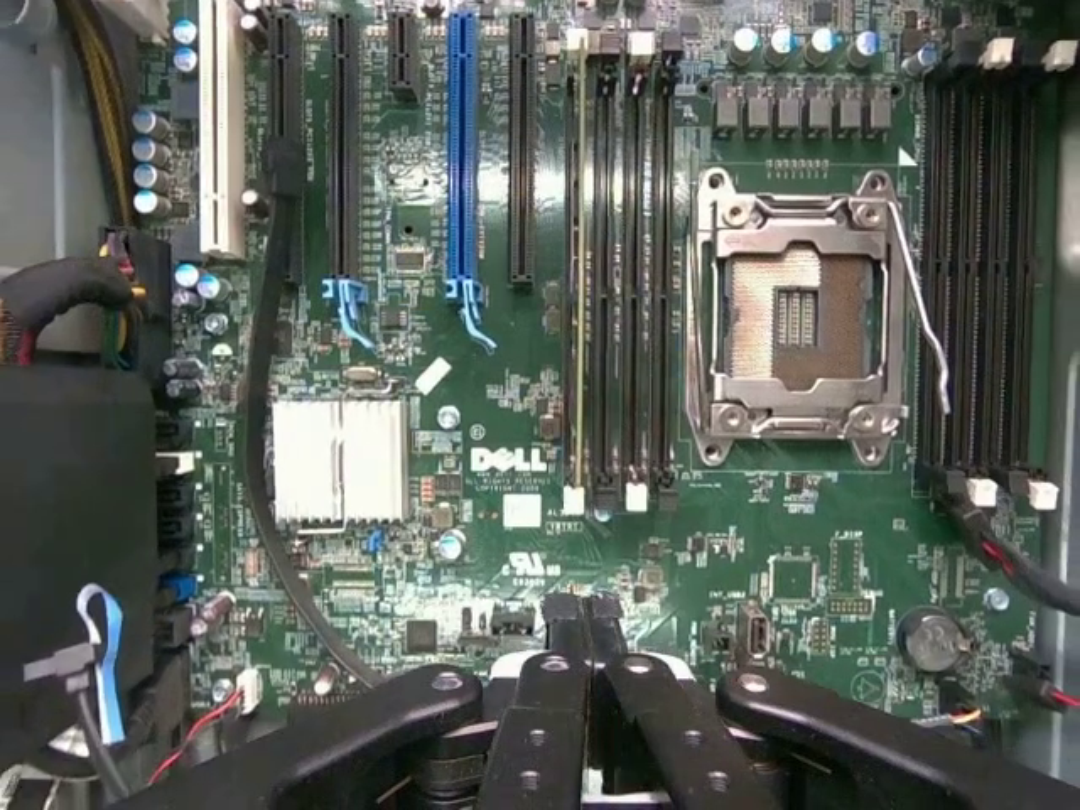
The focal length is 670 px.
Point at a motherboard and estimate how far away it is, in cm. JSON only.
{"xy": [665, 282], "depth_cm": 23.1}
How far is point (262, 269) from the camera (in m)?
0.234
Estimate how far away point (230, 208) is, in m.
0.221
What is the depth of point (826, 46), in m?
0.221
